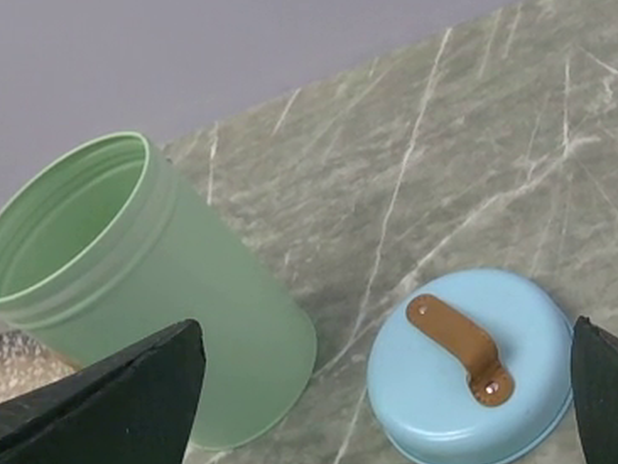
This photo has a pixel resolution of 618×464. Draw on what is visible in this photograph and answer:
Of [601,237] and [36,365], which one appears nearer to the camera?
[601,237]

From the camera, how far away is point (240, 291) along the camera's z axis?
0.353m

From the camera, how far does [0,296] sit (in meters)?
0.346

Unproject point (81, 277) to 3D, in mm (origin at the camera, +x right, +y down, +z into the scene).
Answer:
(-96, 20, 300)

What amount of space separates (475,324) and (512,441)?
0.056 metres

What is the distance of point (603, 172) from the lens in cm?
37.7

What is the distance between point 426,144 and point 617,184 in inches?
5.99

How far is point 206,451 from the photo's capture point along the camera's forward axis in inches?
15.71

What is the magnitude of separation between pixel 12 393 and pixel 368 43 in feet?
1.328

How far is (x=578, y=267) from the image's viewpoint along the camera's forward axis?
0.344 metres

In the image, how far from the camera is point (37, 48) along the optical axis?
646mm

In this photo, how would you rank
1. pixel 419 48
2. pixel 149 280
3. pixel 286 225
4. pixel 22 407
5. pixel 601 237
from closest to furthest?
pixel 22 407, pixel 149 280, pixel 601 237, pixel 286 225, pixel 419 48

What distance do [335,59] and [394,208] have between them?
213 millimetres

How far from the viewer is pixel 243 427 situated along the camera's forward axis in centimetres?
37.8

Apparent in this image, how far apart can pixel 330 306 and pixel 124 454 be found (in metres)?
0.314

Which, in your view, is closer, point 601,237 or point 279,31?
point 601,237

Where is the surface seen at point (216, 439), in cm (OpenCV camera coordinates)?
(-5.1, 11.8, 38.3)

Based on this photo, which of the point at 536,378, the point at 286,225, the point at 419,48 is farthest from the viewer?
the point at 419,48

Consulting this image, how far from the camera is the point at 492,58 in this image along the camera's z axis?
0.509 meters

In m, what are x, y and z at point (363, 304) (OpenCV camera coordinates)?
(0.034, 0.045, 0.410)

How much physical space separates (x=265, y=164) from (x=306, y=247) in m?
0.125

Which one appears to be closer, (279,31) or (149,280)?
(149,280)

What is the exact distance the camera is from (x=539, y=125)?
431 mm
